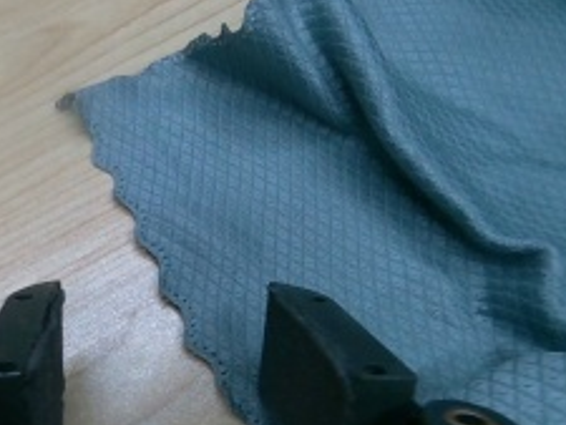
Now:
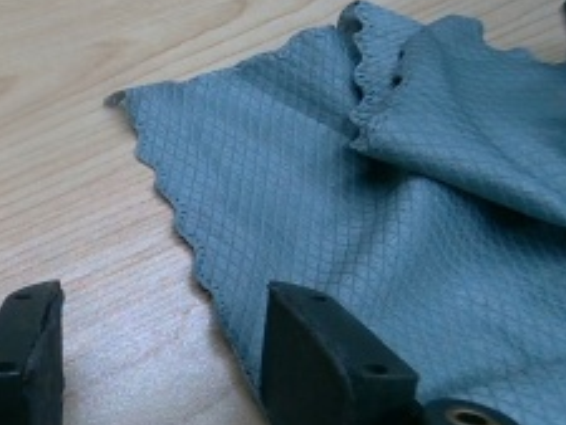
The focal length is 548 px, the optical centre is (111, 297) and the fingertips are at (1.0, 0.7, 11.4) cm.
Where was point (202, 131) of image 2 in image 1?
[159, 127]
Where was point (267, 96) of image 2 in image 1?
[225, 80]
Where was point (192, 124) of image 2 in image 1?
[148, 120]
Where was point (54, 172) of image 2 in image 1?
[0, 175]
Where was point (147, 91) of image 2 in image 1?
[98, 90]
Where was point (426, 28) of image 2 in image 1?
out of view
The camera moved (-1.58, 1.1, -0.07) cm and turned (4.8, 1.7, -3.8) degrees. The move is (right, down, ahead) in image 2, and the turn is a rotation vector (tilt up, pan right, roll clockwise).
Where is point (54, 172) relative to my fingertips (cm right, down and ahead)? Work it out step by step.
Same point in image 1: (0, 175)
Lens distortion: small
Without the rotation = (0, 175) rotated by (-4.8, -1.7, 3.8) degrees = (-8, 214)
Parallax in x = -8 - 54 = -62 px
Pixels from centre = -8 - 111 = -119 px
Depth = (focal length * move right - pixels from centre * move ahead) / parallax = (548 * (-1.58) - (-119) * (-0.07)) / (-62) = (-865.84 - 8.33) / (-62) = -874.17 / (-62) = 14.1 cm
Right of the camera = (x - centre x) * depth / focal length = (54 - 111) * 14.1 / 548 = -1.5 cm
Down from the camera = (y - centre y) * depth / focal length = (172 - 297) * 14.1 / 548 = -3.2 cm
Offset = (right, down, depth) - fingertips = (-1.5, -3.2, 14.1) - (1.0, 0.7, 11.4) = (-2.5, -3.9, 2.7) cm
If I closed now, would that point be between the fingertips? no
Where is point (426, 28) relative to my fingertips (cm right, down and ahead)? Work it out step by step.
Same point in image 1: out of view, so can't triangulate
Depth by eye ~ 14.4 cm
Right of the camera = (x - centre x) * depth / focal length = (426 - 111) * 14.4 / 548 = 8.3 cm
Down from the camera = (y - centre y) * depth / focal length = (28 - 297) * 14.4 / 548 = -7.1 cm
Offset = (right, down, depth) - fingertips = (8.3, -7.1, 14.4) - (1.0, 0.7, 11.4) = (7.3, -7.8, 3.0) cm
If I closed now, would that point be between the fingertips? no
